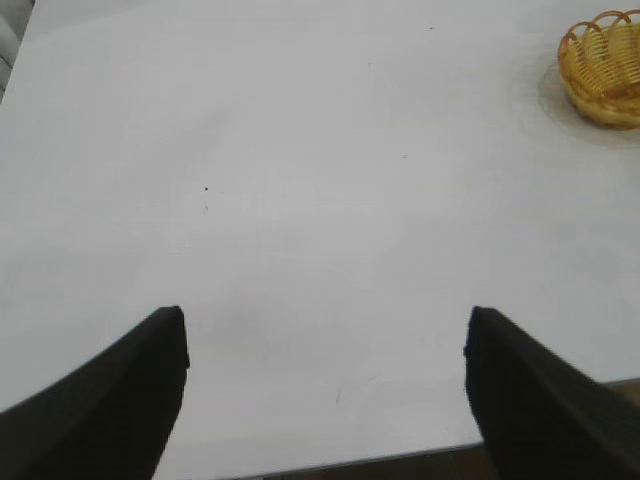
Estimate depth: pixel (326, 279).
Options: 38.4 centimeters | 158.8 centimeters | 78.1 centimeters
38.4 centimeters
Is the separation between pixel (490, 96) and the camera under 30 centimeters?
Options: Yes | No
No
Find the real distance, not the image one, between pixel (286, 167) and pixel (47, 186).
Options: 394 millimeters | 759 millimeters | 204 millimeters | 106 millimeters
204 millimeters
